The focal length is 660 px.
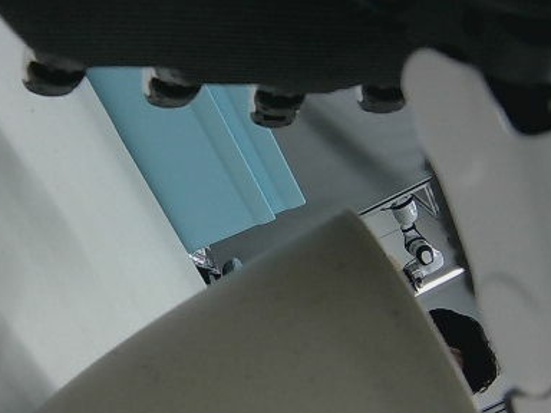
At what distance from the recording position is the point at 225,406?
0.132 meters

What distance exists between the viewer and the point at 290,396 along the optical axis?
0.426ft

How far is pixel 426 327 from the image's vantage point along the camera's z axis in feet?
0.425

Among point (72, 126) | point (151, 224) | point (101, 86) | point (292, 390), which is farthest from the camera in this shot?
point (101, 86)

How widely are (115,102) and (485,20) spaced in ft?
1.733

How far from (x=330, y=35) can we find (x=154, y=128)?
0.510 meters

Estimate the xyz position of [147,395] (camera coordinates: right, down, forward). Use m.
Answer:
(-0.028, 0.041, 0.139)

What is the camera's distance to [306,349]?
0.132 metres

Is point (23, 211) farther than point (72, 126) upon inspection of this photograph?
No

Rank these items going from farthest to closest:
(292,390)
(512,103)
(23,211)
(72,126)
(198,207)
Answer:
(198,207) → (72,126) → (23,211) → (292,390) → (512,103)

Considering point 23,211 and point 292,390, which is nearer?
point 292,390

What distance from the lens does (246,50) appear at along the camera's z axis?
87 mm

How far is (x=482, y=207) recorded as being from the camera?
3.10 inches

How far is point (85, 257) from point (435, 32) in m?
0.261

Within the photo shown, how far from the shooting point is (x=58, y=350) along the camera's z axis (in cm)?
22.5

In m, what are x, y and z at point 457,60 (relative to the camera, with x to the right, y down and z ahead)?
(0.020, -0.016, 0.076)

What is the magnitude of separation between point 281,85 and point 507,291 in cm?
4.0

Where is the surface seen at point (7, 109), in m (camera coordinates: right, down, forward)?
(-0.126, -0.046, 0.306)

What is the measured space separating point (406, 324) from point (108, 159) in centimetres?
37.8

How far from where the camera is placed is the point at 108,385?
5.77 inches

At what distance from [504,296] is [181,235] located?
55.0cm

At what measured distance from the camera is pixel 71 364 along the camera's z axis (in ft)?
0.757

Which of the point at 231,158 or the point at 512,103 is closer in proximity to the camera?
the point at 512,103
